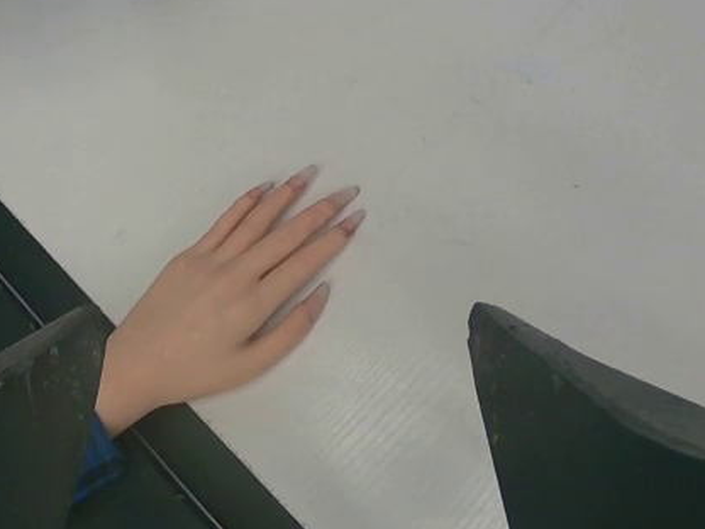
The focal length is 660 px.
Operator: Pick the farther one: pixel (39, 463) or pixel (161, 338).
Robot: Pixel (161, 338).
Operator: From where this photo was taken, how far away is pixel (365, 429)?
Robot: 15.1in.
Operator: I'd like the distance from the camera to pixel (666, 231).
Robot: 15.8in.
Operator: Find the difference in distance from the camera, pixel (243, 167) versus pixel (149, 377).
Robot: 2.9in.
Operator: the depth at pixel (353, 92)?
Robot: 17.6in.
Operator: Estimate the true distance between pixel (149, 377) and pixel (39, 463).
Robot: 10.4in.
